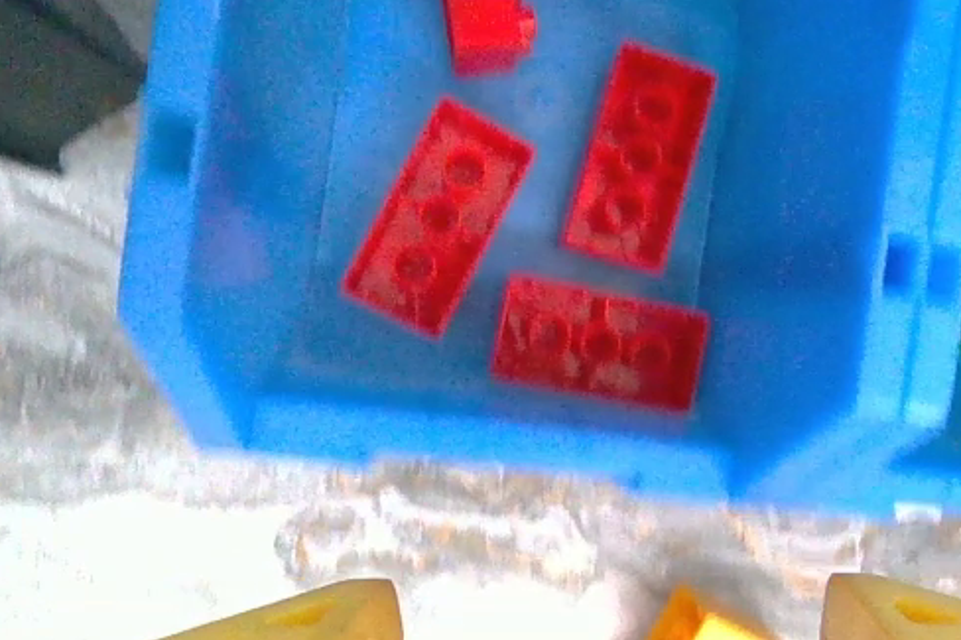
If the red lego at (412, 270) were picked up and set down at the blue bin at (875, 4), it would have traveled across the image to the right.
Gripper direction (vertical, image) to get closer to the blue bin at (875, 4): up.
